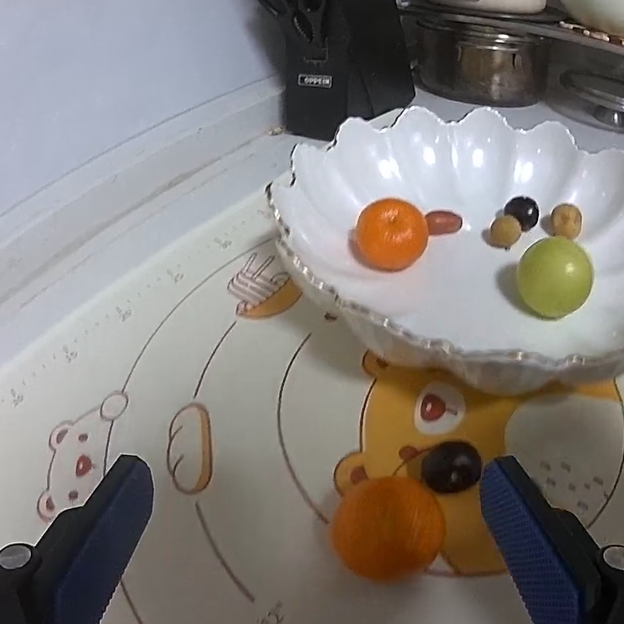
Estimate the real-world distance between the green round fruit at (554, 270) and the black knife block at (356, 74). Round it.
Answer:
About 0.32 meters
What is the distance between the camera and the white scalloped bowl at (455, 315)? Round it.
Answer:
About 0.28 meters
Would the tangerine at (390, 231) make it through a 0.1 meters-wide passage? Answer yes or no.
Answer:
Yes
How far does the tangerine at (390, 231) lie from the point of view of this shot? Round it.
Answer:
About 0.29 meters
